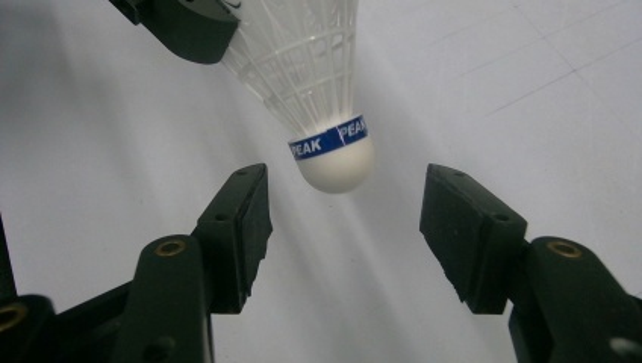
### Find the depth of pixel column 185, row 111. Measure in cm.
19.3 centimetres

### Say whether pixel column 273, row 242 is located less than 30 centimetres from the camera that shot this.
yes

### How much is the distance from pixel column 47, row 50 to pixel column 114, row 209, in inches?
4.6 inches

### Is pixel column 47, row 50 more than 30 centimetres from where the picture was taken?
no

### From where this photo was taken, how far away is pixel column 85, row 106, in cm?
19.2 centimetres

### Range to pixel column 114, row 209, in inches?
6.8 inches

